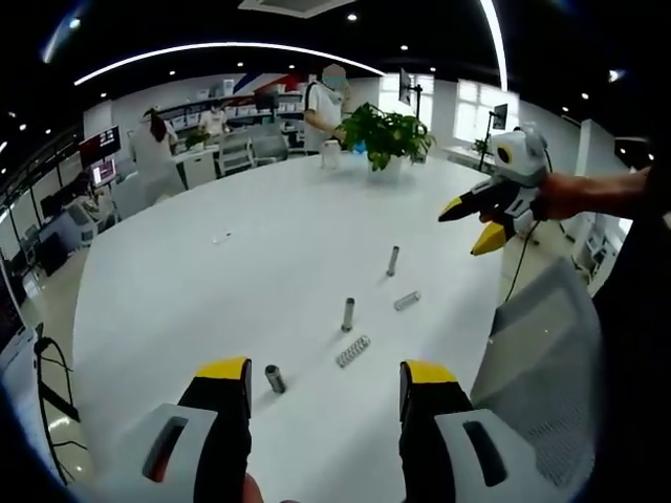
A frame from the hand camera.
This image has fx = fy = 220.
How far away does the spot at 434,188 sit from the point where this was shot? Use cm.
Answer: About 87.8cm
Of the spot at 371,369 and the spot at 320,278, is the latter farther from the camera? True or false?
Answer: True
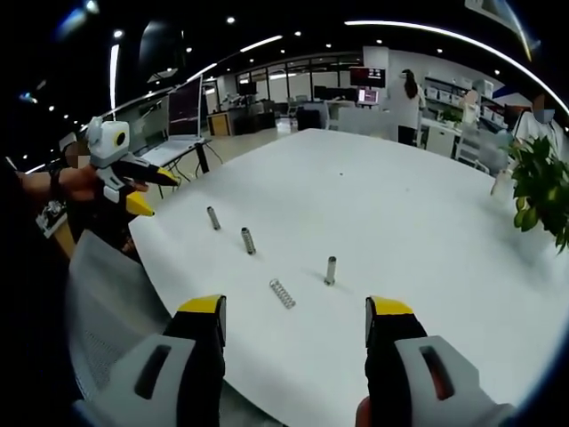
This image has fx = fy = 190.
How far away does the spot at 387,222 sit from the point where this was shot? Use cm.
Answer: About 38.3cm
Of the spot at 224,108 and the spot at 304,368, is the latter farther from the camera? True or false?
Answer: False
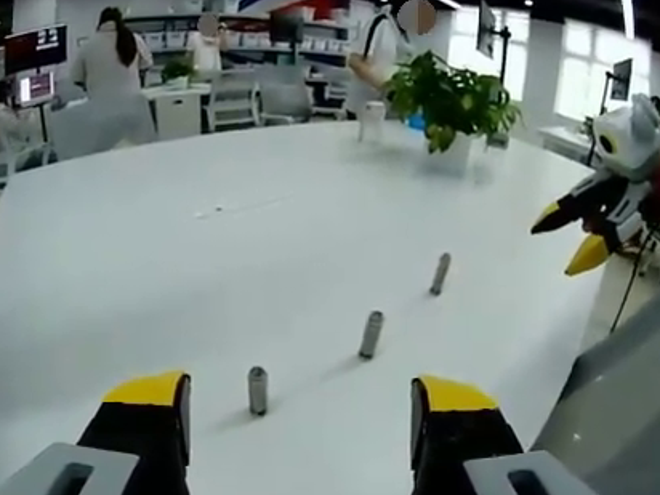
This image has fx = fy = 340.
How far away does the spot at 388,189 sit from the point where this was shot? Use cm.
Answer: About 76.2cm
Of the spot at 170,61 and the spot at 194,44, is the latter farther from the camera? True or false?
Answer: True
